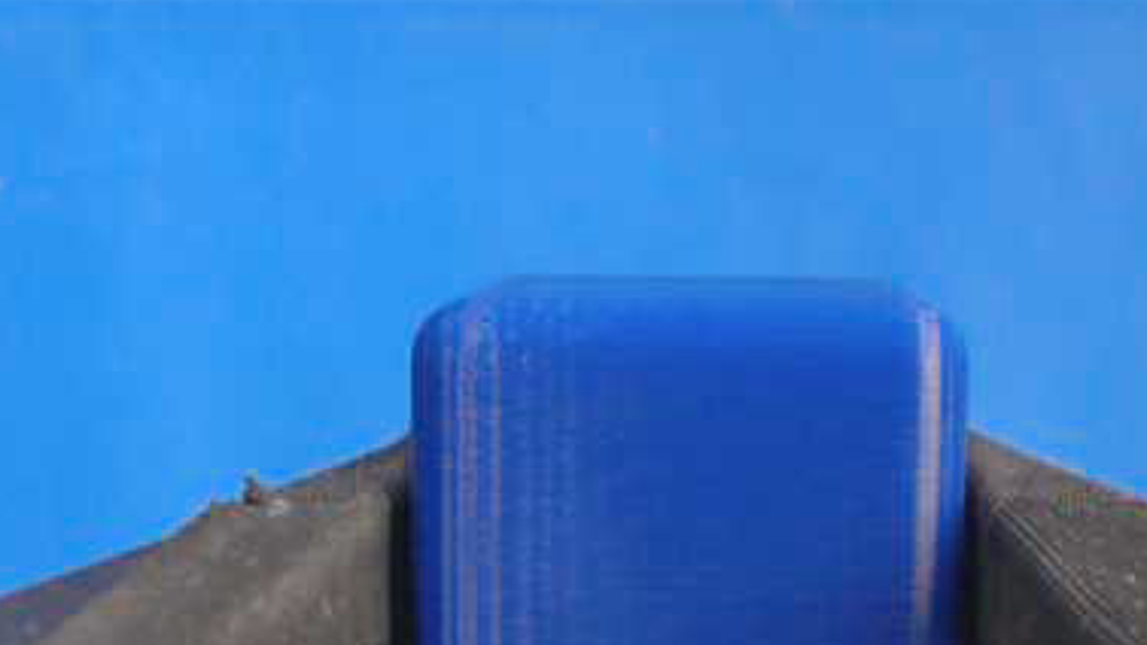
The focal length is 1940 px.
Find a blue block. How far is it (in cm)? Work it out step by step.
Location: (692, 482)
Opposite edges: (415, 564), (959, 564)
Size in the image = 959 − 415 = 544 px
Real size ≈ 3.9 cm
Distance = focal length × real size / size in the image = 1940 × 3.9 / 544 = 13.9 cm
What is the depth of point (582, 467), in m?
0.135
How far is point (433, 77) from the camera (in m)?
0.396
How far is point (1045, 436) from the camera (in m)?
0.399
